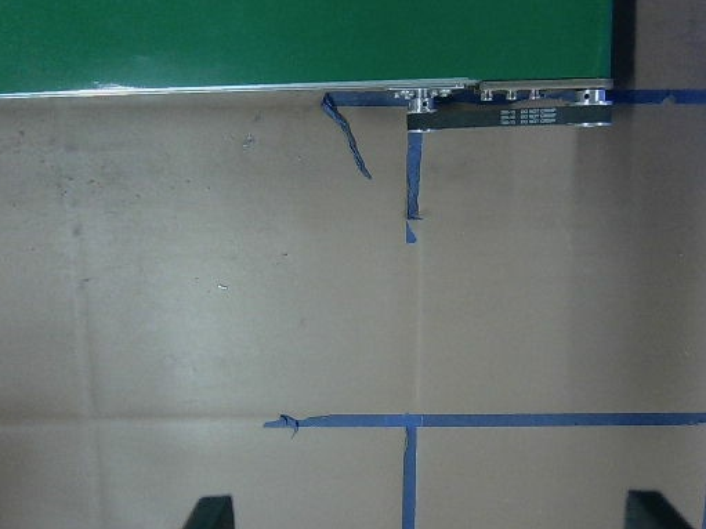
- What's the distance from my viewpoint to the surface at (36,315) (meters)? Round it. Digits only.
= 0.49
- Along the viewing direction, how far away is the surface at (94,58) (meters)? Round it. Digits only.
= 0.38
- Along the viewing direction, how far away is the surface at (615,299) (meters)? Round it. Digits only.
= 0.47
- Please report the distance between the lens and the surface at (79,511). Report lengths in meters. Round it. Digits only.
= 0.51
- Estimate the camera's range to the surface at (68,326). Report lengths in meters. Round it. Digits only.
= 0.49
